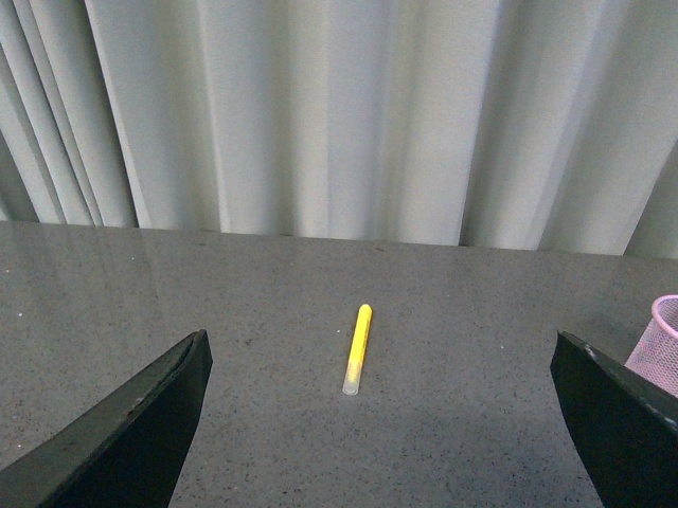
1. Depth of the point at (x=6, y=304) from the viewer?
Roughly 52.3 cm
2. How far away from the viewer does the point at (x=429, y=265) sit?
Roughly 63.1 cm
3. Tell me the distance from the viewpoint to the point at (x=137, y=354).
Roughly 45.6 cm
4. Give me the range from the camera to the point at (x=554, y=144).
Roughly 58.5 cm
5. What is the depth value of the point at (x=637, y=292)?
Roughly 59.7 cm
6. If I'm looking through this camera, how far away is the point at (x=468, y=75)?
Roughly 53.7 cm
7. What is the distance between the camera and the point at (x=387, y=319)?
Roughly 52.0 cm
